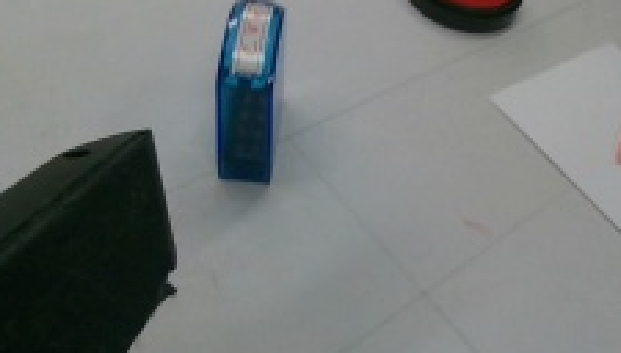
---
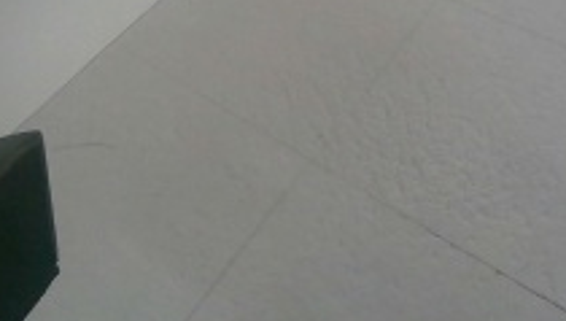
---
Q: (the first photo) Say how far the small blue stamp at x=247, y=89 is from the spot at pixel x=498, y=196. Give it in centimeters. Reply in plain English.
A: They're about 11.9 cm apart.
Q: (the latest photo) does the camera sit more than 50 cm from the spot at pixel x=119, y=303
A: Nope.
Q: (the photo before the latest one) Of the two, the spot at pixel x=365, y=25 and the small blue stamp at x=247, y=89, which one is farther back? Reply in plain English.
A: That would be the spot at pixel x=365, y=25.
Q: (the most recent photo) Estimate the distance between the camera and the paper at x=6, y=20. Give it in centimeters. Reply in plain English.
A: Close to 25.4 cm.
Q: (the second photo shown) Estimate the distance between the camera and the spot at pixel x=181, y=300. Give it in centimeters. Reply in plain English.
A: Somewhere near 18.6 cm.
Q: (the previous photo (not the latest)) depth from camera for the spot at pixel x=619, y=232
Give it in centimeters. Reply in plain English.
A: It's 25.0 cm away.
